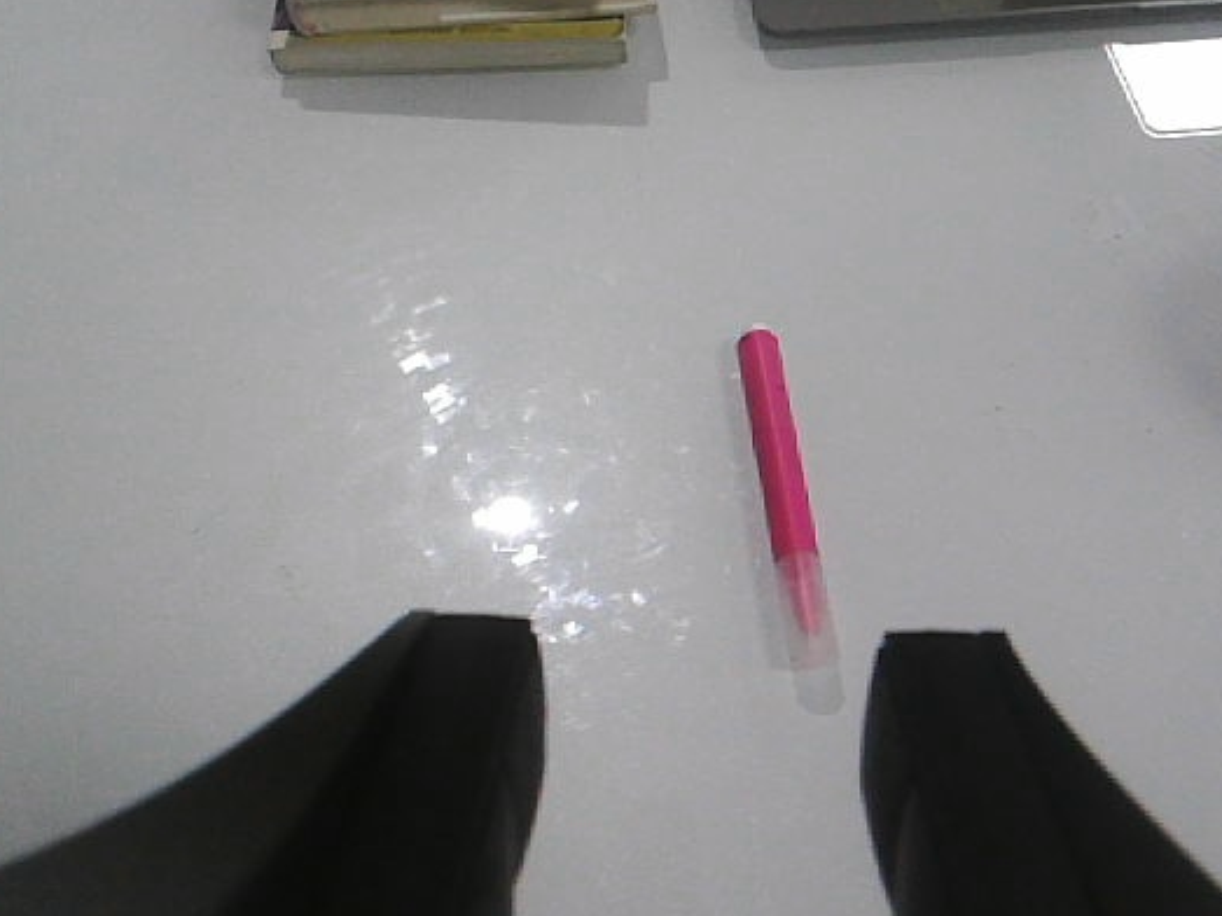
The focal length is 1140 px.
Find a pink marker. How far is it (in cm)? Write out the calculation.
Location: (774, 433)
Edge pixels: (756, 327), (815, 666)
Span in pixels = sqrt((815 - 756)^2 + (666 - 327)^2) = 344 px
Real span ≈ 12.6 cm
Depth = focal length * real span / span in pixels = 1140 * 12.6 / 344 = 41.8 cm
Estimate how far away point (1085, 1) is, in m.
0.543
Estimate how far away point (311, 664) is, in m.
0.361
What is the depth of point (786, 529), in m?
0.381
